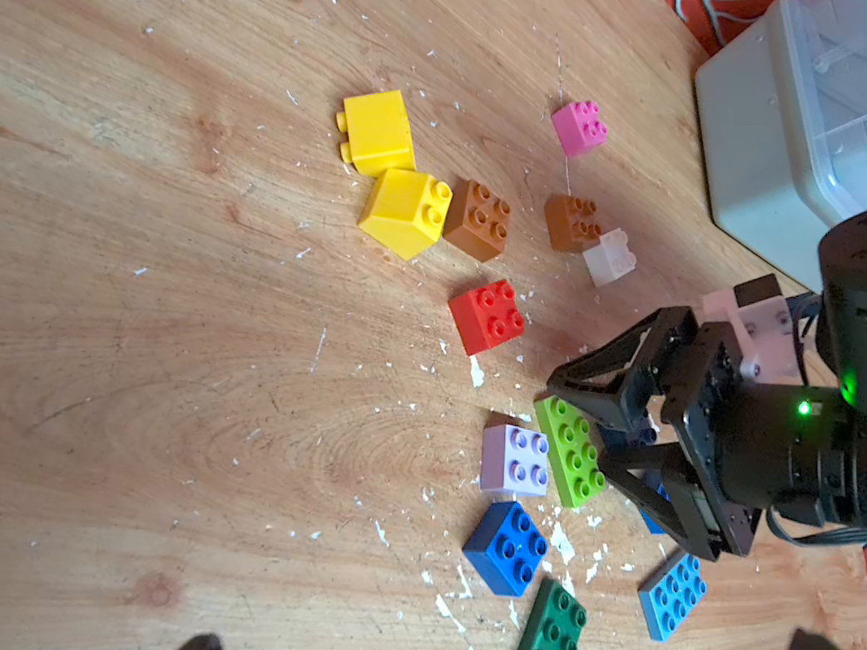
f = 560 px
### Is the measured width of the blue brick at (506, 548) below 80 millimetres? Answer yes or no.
Yes

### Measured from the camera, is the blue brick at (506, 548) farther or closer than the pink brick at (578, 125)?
Closer

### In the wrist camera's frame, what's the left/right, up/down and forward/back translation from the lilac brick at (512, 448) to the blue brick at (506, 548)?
Left by 3 millimetres / down by 44 millimetres / back by 22 millimetres

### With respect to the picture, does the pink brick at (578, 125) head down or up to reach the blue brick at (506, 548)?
Down

